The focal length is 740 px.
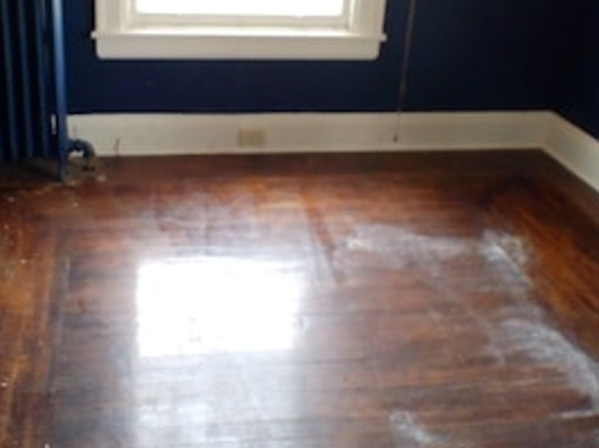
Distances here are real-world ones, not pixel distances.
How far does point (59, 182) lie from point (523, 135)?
7.52ft

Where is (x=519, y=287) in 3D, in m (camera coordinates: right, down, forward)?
(0.74, 0.20, 2.73)

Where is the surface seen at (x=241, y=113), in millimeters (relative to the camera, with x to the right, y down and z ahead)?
(-282, -532, 3493)

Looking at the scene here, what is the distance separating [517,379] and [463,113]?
177 cm

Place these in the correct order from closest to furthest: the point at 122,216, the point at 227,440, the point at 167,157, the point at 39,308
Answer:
the point at 227,440 → the point at 39,308 → the point at 122,216 → the point at 167,157

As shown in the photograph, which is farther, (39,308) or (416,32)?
(416,32)

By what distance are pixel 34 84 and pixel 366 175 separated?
1531 millimetres

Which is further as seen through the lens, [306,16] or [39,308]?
[306,16]

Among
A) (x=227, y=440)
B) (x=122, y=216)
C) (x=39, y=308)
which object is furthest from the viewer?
(x=122, y=216)

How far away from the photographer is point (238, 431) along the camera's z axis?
2001 mm

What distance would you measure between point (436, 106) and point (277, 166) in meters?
0.87

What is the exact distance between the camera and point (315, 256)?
2.79m

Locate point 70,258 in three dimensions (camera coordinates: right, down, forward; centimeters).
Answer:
(-82, 12, 261)

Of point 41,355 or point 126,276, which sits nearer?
point 41,355

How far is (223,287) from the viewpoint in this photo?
2.55 meters

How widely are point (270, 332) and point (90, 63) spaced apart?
5.22 feet

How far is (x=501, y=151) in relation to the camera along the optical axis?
3842mm

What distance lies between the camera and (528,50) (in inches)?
145

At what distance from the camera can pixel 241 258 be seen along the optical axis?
2.73 metres

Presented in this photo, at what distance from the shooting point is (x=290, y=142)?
3.60 meters

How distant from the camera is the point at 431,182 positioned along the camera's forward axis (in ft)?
11.3

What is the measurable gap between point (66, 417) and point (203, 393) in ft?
1.22

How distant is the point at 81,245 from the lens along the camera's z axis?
8.84 ft
